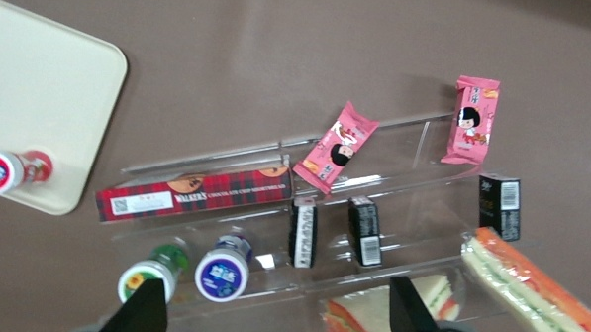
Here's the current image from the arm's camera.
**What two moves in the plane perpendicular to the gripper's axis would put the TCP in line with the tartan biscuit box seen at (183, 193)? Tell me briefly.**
Shift 5.5 inches left and 1.5 inches down.

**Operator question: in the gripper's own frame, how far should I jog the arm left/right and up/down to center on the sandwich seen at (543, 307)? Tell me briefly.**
Go 9.5 inches right and 5.0 inches down.

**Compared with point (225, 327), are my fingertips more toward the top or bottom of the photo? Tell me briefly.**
The fingertips are closer to the top edge than point (225, 327).

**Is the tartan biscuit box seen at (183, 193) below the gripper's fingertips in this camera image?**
No.

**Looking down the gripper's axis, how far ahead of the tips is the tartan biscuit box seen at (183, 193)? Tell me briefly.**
Roughly 12.0 inches.

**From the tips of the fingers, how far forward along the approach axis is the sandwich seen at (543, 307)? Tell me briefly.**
Close to 7.9 inches.

